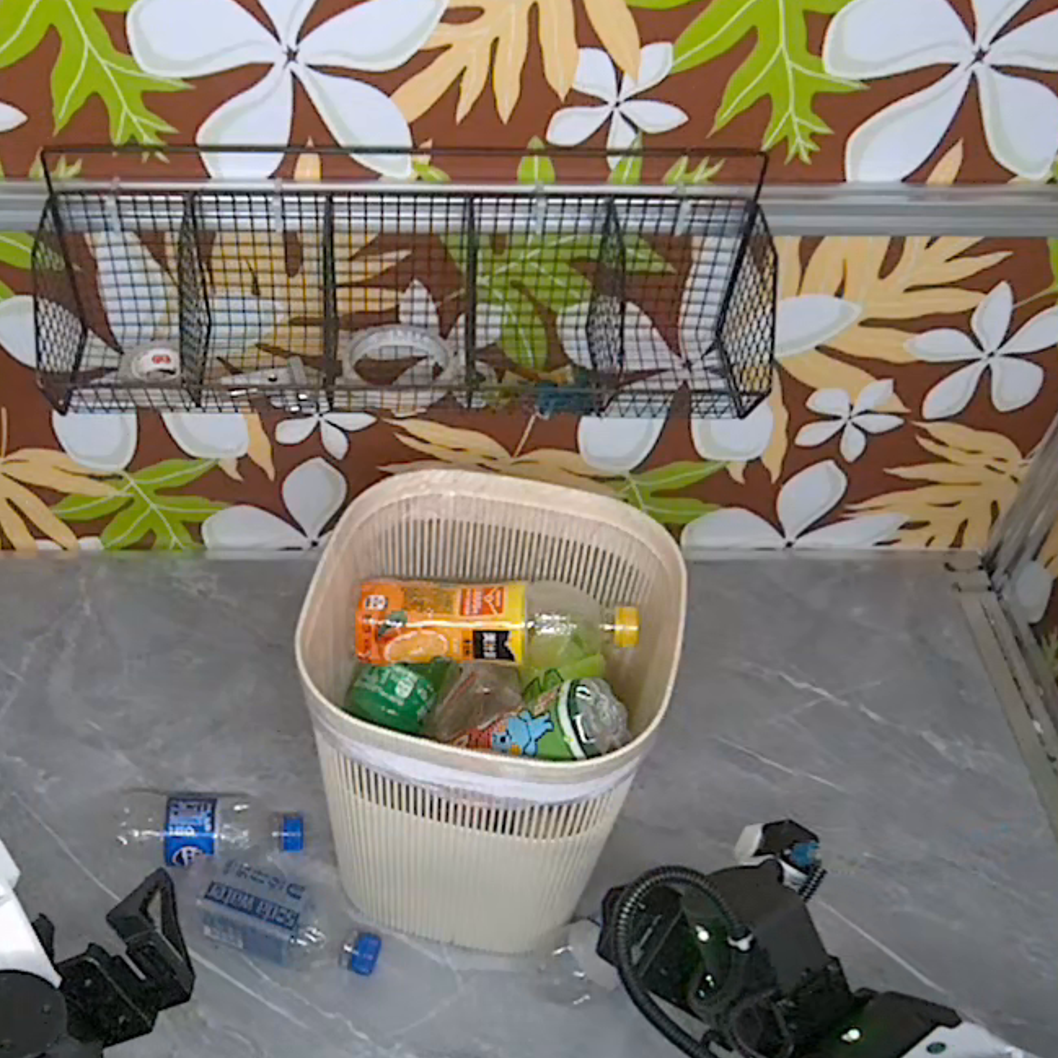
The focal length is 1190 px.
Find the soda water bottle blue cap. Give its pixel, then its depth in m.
(260, 910), 0.920 m
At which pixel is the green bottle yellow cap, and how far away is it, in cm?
(396, 693), 89.2 cm
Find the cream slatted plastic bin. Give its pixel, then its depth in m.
(465, 874), 0.937 m
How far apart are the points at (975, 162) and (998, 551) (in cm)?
44.7
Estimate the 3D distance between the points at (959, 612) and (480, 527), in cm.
59.9
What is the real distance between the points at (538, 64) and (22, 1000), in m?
0.73
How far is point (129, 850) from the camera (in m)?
0.96
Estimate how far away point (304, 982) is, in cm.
94.0
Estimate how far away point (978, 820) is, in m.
1.04
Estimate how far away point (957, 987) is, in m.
0.94
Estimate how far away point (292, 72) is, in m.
0.88
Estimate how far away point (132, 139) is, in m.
0.92
